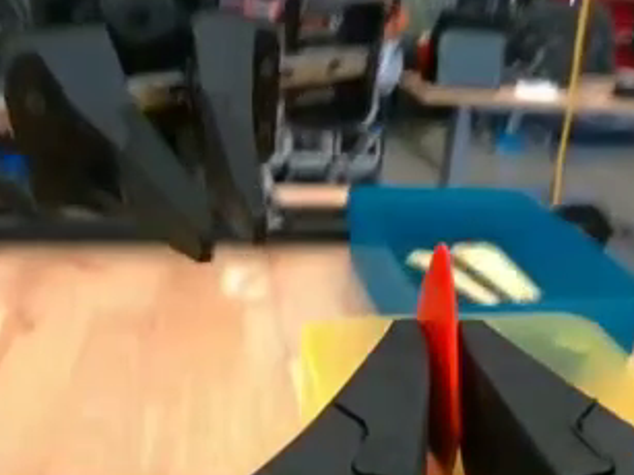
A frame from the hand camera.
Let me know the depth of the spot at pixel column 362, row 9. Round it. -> I'd estimate 24 cm.
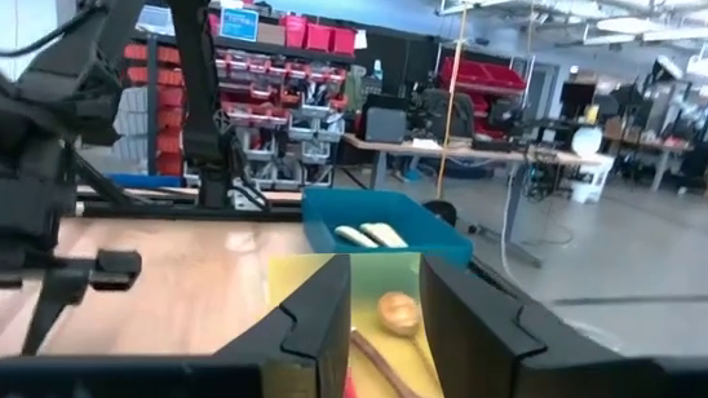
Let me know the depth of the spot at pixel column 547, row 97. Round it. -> I'd estimate 528 cm.
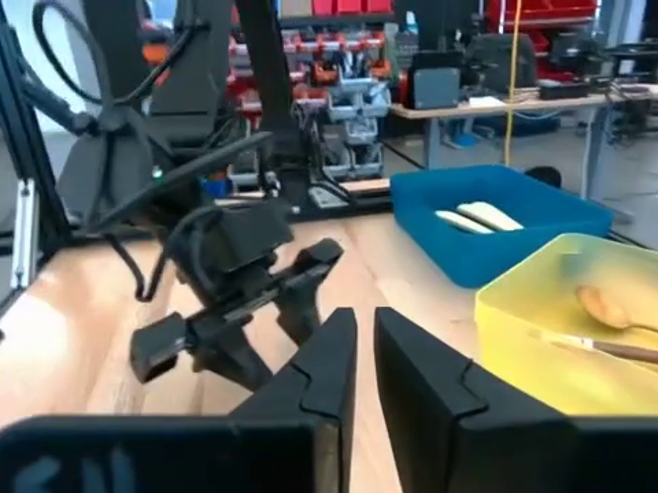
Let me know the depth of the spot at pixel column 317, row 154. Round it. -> I'd estimate 68 cm.
